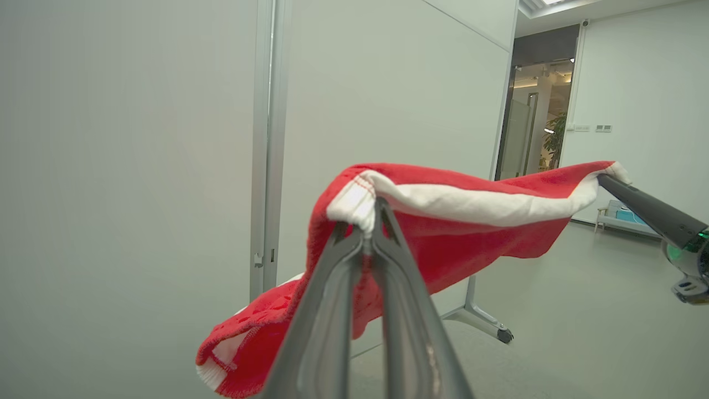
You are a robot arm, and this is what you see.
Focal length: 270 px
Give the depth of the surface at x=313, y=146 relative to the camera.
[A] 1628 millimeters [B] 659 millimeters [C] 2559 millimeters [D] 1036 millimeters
B

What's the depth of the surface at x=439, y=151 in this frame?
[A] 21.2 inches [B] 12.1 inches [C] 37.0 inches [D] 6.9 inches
C

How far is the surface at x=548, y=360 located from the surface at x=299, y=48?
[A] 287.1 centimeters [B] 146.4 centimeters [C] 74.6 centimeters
B

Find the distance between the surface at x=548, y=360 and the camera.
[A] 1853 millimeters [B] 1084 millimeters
B

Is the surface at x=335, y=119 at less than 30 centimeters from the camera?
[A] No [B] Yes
A

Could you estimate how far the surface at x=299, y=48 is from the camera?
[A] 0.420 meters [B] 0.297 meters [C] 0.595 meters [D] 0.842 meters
C

